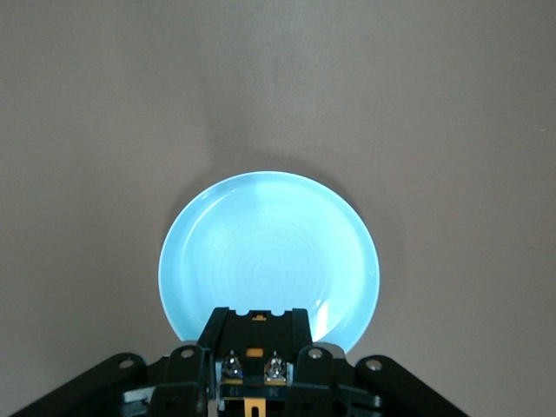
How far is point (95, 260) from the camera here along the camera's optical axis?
0.30 metres

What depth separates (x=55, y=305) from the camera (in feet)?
1.01

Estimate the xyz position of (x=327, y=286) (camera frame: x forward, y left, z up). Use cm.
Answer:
(29.6, -4.2, -6.5)

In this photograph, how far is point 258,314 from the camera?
5.87 inches

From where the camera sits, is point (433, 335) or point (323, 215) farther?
point (433, 335)

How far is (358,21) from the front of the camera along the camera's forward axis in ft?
0.88

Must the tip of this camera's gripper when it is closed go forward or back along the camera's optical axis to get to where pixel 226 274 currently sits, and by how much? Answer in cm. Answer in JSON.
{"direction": "forward", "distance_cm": 13.2}

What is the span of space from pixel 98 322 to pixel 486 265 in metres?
0.36

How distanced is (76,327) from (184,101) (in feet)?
0.76

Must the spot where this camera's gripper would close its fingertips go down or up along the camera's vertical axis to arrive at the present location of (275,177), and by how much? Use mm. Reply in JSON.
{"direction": "up", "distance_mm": 91}

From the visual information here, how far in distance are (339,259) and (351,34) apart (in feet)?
0.61

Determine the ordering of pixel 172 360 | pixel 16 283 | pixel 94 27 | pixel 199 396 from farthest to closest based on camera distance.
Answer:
pixel 16 283 > pixel 94 27 > pixel 172 360 > pixel 199 396

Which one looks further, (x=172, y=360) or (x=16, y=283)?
(x=16, y=283)

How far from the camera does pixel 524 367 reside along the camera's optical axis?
319 mm

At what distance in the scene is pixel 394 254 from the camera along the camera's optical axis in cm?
30.1

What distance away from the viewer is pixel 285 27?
0.27 m

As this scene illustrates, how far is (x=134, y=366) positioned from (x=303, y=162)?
21.2cm

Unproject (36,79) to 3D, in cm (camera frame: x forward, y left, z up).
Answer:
(27.6, 20.1, 11.0)

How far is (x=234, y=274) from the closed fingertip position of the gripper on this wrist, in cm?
13.6

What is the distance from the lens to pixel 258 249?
0.960ft

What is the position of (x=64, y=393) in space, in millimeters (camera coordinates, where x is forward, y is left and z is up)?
(97, 63, -53)

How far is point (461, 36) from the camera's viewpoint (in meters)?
0.27

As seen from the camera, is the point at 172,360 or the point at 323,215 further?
the point at 323,215

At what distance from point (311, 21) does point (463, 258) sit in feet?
0.80

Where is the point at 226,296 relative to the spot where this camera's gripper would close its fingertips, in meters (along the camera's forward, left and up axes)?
(0.135, 0.038, -0.013)

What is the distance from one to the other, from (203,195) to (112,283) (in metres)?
0.12

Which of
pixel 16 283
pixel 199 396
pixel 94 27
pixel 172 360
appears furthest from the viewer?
pixel 16 283
